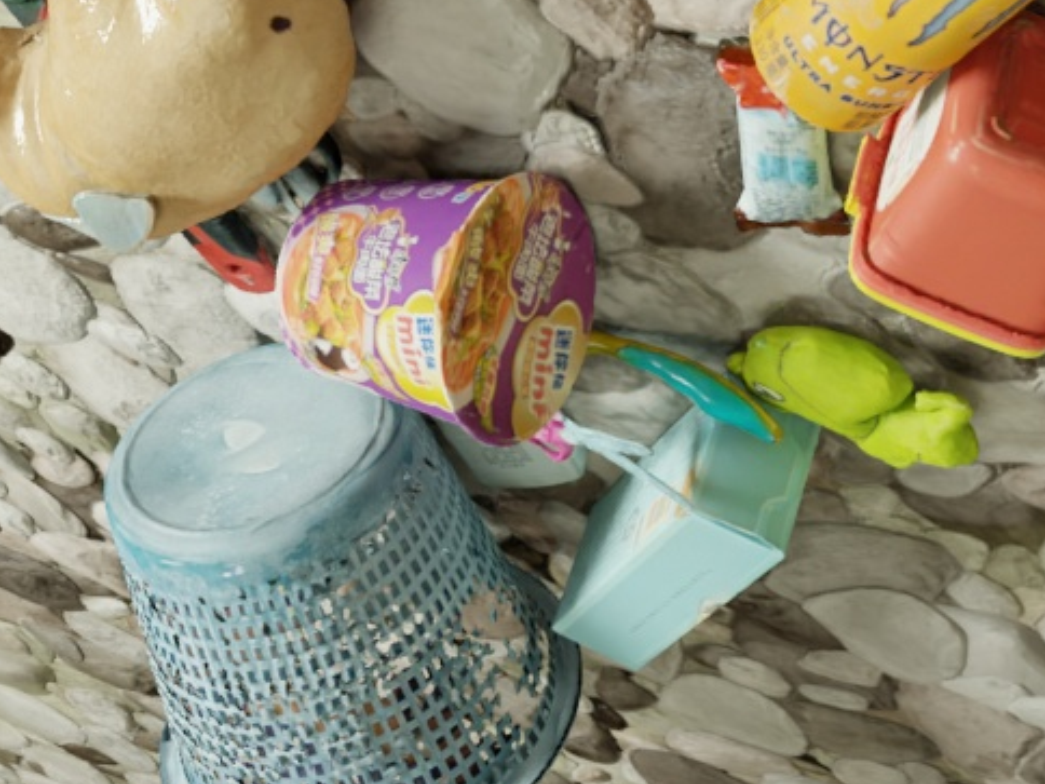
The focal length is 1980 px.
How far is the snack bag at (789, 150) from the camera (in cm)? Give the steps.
Endpoints: (744, 43), (767, 228)
True span ≈ 6.7 cm
Apparent span = √((767 − 744)² + (228 − 43)²) = 186 px
Distance = focal length × true span / apparent span = 1980 × 6.7 / 186 = 71.3 cm
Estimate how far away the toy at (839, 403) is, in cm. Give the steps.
Endpoints: (748, 338), (979, 457)
True span ≈ 10.7 cm
Apparent span = √((979 − 748)² + (457 − 338)²) = 260 px
Distance = focal length × true span / apparent span = 1980 × 10.7 / 260 = 81.5 cm
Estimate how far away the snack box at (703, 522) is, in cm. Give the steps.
Endpoints: (570, 641), (806, 421)
True span ≈ 14.9 cm
Apparent span = √((806 − 570)² + (641 − 421)²) = 323 px
Distance = focal length × true span / apparent span = 1980 × 14.9 / 323 = 91.3 cm
